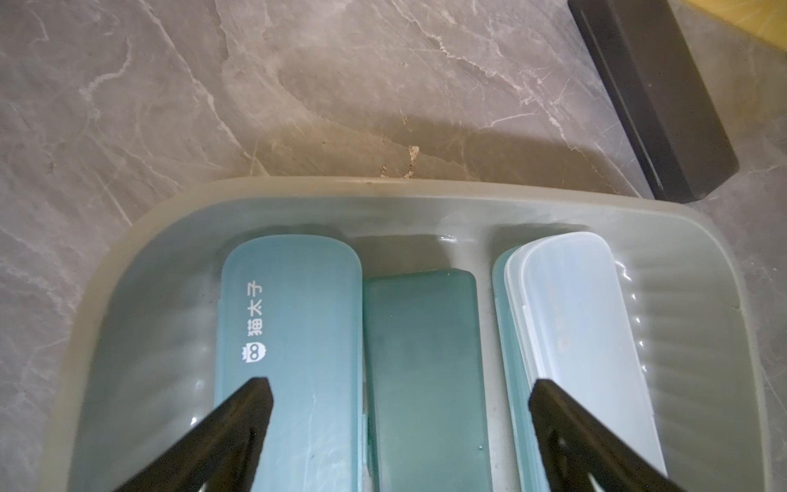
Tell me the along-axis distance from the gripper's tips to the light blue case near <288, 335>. 4.6 cm
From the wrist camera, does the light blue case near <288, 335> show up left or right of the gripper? left
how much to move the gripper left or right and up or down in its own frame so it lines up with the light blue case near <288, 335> 5.7 cm to the left; 2.0 cm down
